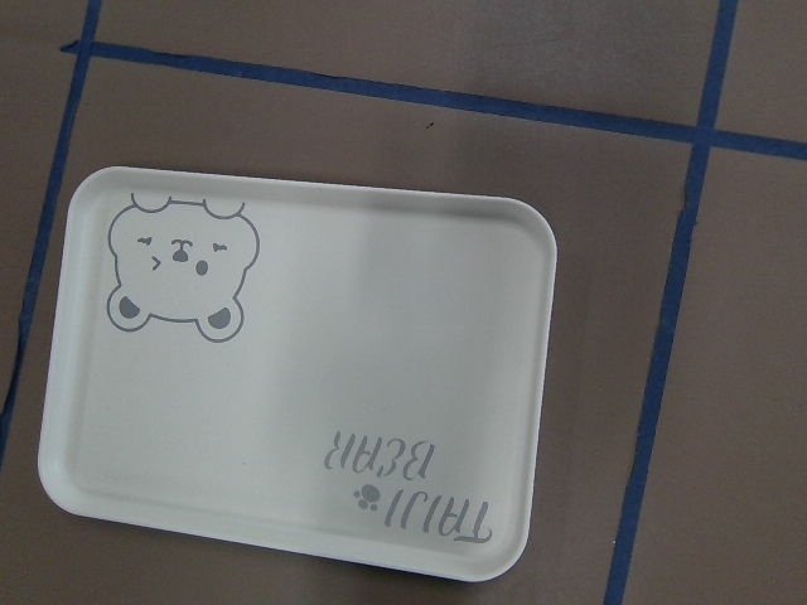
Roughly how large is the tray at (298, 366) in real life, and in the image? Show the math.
Physical span: about 31.1 cm
Edge pixels: (52, 341), (540, 395)
Span in pixels = sqrt((540 - 52)^2 + (395 - 341)^2) = 491 px
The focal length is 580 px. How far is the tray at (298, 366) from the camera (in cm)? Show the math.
Distance from the camera = focal length * physical span / span in pixels = 580 * 31.1 / 491 = 36.7 cm
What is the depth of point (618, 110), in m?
0.347
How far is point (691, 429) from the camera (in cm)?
33.5
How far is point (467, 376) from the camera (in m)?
0.351
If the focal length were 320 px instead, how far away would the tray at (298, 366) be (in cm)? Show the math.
Distance from the camera = focal length * physical span / span in pixels = 320 * 31.1 / 491 = 20.3 cm
